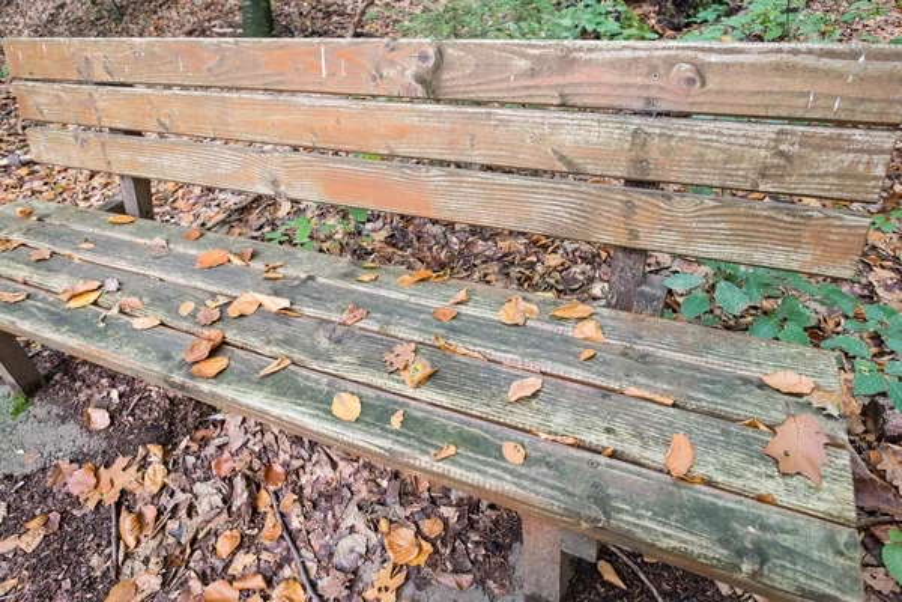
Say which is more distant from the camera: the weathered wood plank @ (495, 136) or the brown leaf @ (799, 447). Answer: the weathered wood plank
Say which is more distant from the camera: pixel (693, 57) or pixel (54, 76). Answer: pixel (54, 76)
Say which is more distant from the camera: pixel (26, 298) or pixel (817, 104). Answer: pixel (26, 298)
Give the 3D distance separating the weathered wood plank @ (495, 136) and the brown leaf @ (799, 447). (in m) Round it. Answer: about 0.8 m
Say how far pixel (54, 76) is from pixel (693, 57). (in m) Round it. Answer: about 1.6 m
